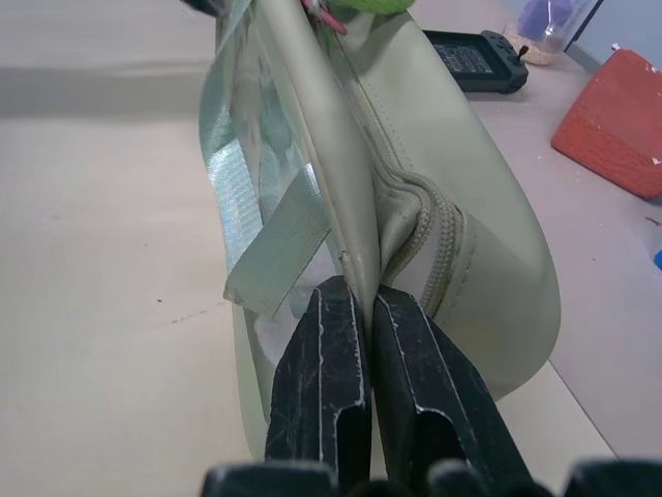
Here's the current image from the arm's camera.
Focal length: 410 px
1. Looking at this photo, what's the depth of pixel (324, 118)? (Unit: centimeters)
Looks like 10 cm.
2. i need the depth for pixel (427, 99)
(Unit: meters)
About 0.14 m from the camera.
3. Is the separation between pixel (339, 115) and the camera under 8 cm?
No.
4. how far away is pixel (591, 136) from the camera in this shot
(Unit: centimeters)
Estimated at 41 cm.
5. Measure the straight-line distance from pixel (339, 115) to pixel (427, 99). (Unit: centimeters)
About 5 cm, straight-line.
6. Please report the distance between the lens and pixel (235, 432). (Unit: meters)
Maybe 0.21 m.
